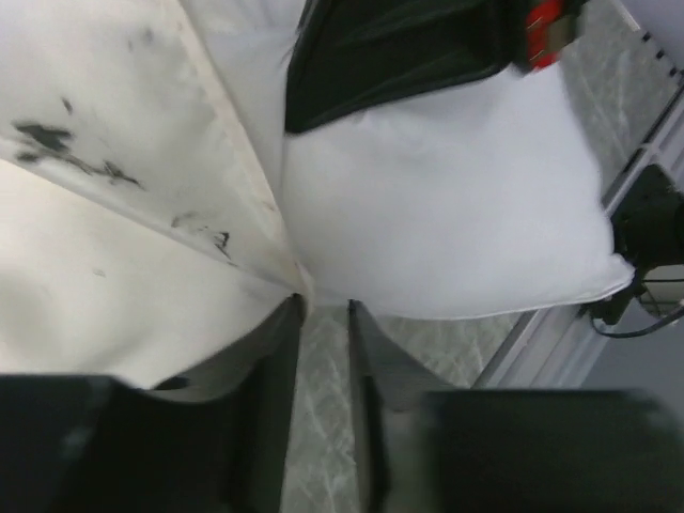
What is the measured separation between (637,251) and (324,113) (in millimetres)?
431

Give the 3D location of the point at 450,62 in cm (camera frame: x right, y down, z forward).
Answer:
(3.7, -6.7, 14.1)

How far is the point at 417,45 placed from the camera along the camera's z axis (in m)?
0.140

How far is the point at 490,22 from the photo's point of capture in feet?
0.424

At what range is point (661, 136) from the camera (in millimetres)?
506

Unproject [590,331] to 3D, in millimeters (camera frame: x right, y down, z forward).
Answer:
(265, 77, 440)

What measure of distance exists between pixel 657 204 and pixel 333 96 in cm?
48.5

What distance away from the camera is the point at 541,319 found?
420 millimetres

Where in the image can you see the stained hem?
(230, 229)

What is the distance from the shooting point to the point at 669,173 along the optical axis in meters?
0.504

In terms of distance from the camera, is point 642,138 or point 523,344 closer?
point 523,344

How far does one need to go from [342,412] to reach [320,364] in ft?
0.146

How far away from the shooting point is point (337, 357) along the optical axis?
35.5 centimetres

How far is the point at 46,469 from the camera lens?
3.5 centimetres

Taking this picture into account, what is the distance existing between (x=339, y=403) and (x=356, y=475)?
61 mm

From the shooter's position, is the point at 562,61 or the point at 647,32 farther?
the point at 647,32

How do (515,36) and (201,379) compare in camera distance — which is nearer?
(201,379)

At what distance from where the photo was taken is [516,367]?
1.331ft
